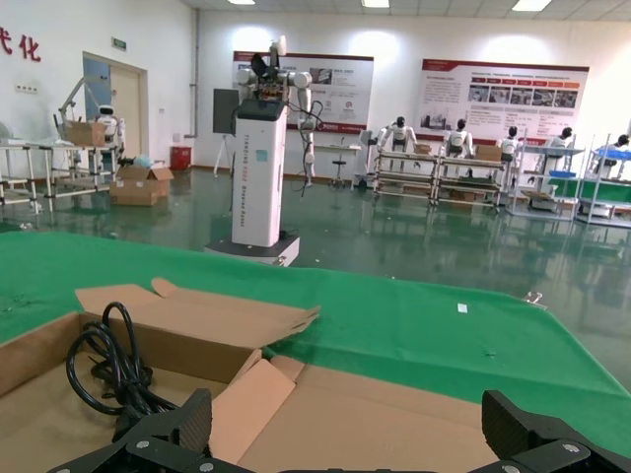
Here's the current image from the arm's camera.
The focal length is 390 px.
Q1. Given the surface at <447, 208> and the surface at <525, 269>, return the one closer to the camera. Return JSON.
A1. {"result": "surface at <525, 269>"}

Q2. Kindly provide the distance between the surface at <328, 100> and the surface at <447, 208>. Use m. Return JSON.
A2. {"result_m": 2.71}

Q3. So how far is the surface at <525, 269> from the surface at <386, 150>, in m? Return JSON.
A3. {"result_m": 3.19}

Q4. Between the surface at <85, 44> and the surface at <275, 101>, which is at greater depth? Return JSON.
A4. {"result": "surface at <85, 44>"}

